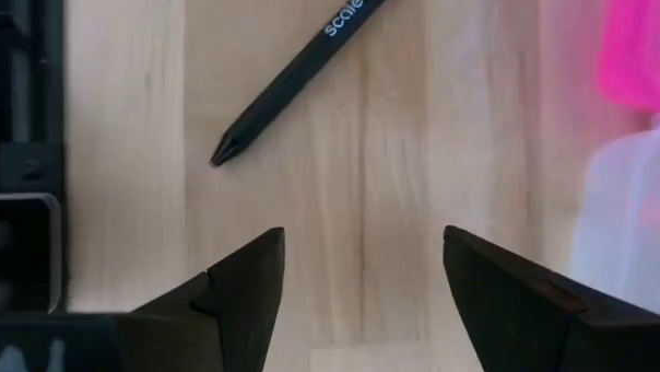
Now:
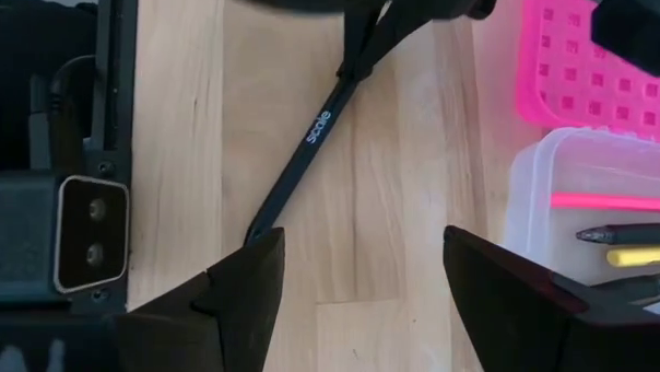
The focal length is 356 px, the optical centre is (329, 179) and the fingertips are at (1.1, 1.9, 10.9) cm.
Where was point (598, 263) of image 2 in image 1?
out of view
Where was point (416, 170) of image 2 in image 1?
[448, 166]
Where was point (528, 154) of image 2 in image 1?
[621, 151]
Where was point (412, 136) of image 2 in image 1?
[445, 117]
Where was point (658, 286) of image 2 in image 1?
out of view
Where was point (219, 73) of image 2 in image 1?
[179, 35]
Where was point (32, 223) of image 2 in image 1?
out of view
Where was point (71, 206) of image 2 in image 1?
out of view
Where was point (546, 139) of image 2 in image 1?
out of view
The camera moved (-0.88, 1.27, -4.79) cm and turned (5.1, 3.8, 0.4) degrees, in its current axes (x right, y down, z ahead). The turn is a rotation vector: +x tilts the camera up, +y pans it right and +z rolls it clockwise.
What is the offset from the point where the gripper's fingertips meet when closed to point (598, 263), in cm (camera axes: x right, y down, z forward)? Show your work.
Match in image 1: out of view, so can't triangulate
Depth ≈ 18.5 cm
Right of the camera = (x - centre x) × depth / focal length = (598 - 329) × 18.5 / 356 = 14.0 cm
Down from the camera = (y - centre y) × depth / focal length = (263 - 179) × 18.5 / 356 = 4.4 cm
Offset = (right, down, depth) - fingertips = (14.0, 4.4, 18.5) - (1.1, 1.9, 10.9) = (12.9, 2.5, 7.6) cm
Between the fingers? no
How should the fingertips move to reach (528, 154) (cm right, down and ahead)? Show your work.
Match in image 1: (621, 151)
Lens distortion: small
Corrected for the turn = (621, 151) rotated by (-5.1, -3.8, -0.4) degrees = (583, 182)
Parallax in x = 583 - 528 = 55 px
Pixels from centre = 583 - 329 = 254 px
Depth = (focal length × move right - pixels from centre × move ahead) / parallax = (356 × (-0.88) - 254 × (-4.79)) / 55 = (-313.28 - (-1216.66)) / 55 = 903.38 / 55 = 16.4 cm
Right of the camera = (x - centre x) × depth / focal length = (528 - 329) × 16.4 / 356 = 9.2 cm
Down from the camera = (y - centre y) × depth / focal length = (154 - 179) × 16.4 / 356 = -1.2 cm
Offset = (right, down, depth) - fingertips = (9.2, -1.2, 16.4) - (1.1, 1.9, 10.9) = (8.1, -3.1, 5.5) cm
Between the fingers? no
